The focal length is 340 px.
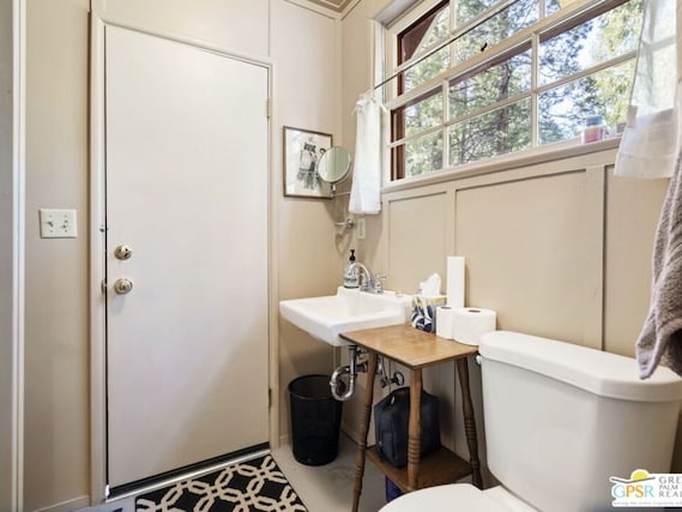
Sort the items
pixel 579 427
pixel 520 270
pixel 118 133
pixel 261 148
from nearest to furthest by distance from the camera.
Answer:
1. pixel 579 427
2. pixel 520 270
3. pixel 118 133
4. pixel 261 148

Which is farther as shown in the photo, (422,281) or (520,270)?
(422,281)

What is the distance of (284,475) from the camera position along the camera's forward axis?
1.59 metres

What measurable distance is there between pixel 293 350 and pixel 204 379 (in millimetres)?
464

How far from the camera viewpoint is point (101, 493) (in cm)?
141

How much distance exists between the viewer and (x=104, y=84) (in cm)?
139

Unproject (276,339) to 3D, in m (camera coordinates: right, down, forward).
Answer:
(-0.34, 0.44, 1.80)

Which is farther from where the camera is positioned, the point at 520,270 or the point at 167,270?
the point at 167,270

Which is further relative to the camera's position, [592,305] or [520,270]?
[520,270]

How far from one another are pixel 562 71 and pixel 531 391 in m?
0.98

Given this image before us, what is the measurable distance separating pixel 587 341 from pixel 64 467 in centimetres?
196

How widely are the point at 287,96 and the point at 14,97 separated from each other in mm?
1111

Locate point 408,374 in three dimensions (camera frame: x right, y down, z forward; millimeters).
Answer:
(297, 526, 1518)

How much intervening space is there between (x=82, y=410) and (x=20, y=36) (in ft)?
4.73

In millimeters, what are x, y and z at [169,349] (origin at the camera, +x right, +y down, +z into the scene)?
(-783, 427, 1550)

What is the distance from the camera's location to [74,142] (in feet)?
4.45

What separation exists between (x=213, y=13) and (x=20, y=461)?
2037 mm

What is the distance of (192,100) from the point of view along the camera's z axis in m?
1.57

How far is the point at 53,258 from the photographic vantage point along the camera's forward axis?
133 cm

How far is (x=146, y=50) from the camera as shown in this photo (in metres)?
1.47

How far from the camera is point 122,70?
4.66 feet

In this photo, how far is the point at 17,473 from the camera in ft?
3.98

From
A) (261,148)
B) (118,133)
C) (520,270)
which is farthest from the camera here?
(261,148)
